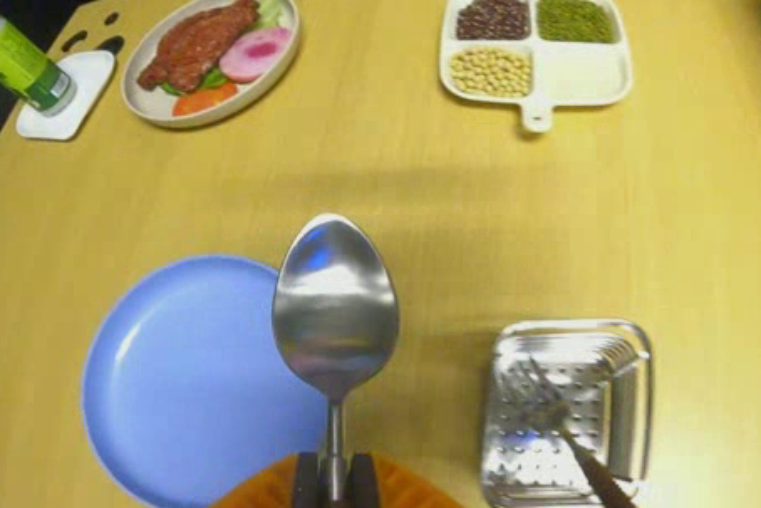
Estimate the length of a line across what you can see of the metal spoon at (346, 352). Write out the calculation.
Physical size ≈ 3.1 cm
Opposite edges: (292, 370), (396, 336)
Apparent size = √((396 − 292)² + (370 − 336)²) = 109 px
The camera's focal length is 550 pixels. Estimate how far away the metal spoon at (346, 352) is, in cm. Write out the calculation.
Distance = focal length × physical size / apparent size = 550 × 3.1 / 109 = 15.6 cm
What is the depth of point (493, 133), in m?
0.396
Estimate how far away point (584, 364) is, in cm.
29.1
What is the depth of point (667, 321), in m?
0.297
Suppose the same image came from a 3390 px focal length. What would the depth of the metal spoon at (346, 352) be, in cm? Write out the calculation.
Distance = focal length × physical size / apparent size = 3390 × 3.1 / 109 = 96.4 cm
